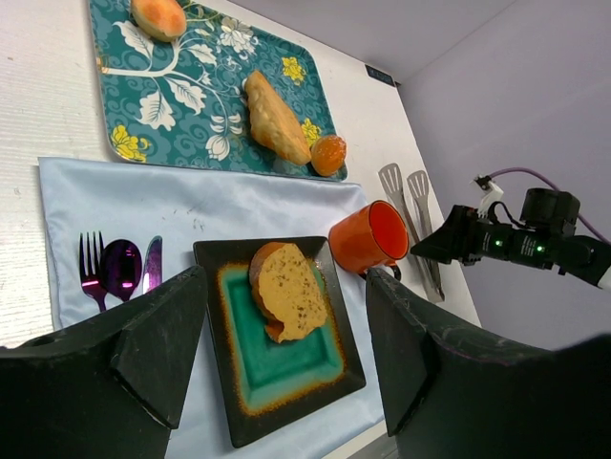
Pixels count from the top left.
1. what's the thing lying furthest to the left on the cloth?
that's a shiny purple fork.
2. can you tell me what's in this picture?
a robot gripper is over a white table with a slice of bread on a square plate, an orange mug and shiny purple cutlery on a light blue cloth, plus a floral tray with food on it, two metal utensils and another robot arm off to the right.
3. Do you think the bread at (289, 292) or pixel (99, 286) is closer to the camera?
pixel (99, 286)
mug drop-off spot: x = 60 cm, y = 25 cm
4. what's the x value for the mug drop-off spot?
the x value is 60 cm.
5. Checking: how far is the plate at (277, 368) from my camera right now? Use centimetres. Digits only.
42.5
